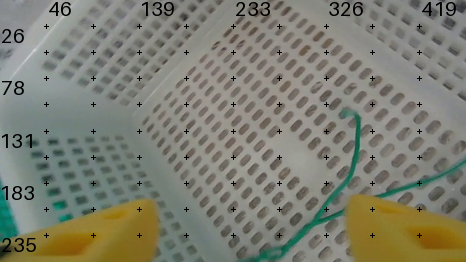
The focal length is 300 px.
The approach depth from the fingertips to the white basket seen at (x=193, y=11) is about 19.7 centimeters.
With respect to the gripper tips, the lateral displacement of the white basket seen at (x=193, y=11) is 4.8 centimeters to the left.
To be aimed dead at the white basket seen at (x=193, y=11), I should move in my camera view up.
